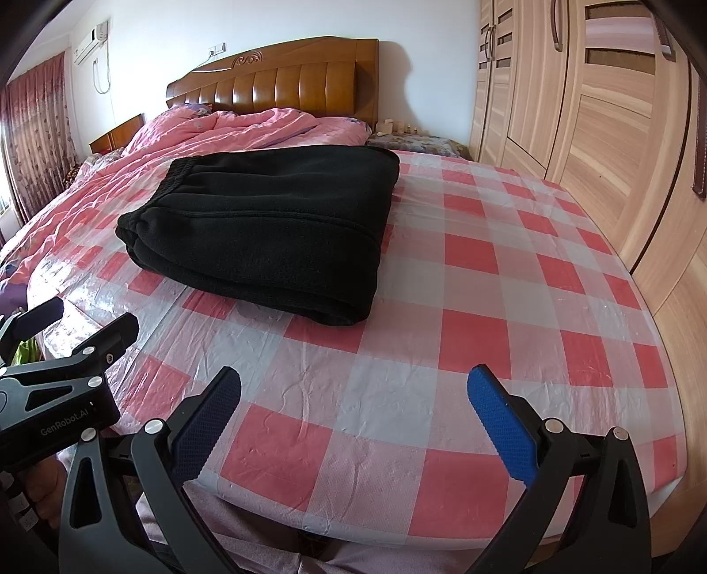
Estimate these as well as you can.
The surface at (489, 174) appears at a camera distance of 0.44 m.
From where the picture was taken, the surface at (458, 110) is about 1.38 m away.
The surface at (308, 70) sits 1.27 m from the camera.
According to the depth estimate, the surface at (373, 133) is 1.49 m from the camera.
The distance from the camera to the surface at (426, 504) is 0.12 m.
